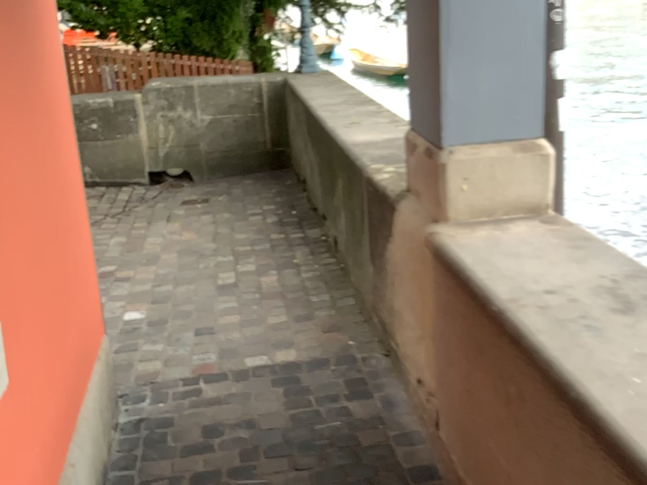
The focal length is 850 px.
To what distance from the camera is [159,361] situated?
3.34m

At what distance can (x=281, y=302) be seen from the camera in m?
3.91

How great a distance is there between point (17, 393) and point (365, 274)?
1.86 metres

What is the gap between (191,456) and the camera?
8.63 feet

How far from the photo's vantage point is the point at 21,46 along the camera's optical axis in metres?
2.11

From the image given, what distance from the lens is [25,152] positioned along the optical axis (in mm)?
2045

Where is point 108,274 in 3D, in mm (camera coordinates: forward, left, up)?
(4502, 1131, -170)

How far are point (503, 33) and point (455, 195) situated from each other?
0.49 meters

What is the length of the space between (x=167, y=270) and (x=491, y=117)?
248 centimetres

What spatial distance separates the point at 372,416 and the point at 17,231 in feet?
4.48

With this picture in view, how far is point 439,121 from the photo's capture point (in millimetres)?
2488

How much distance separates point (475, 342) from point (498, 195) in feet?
2.30

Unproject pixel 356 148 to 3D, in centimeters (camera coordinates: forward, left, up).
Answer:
(365, -14, 41)

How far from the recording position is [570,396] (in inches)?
56.3

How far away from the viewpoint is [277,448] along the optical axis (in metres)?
2.64

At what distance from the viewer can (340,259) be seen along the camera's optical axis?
4.15 metres

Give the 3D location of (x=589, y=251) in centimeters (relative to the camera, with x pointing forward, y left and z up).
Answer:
(213, -68, -2)
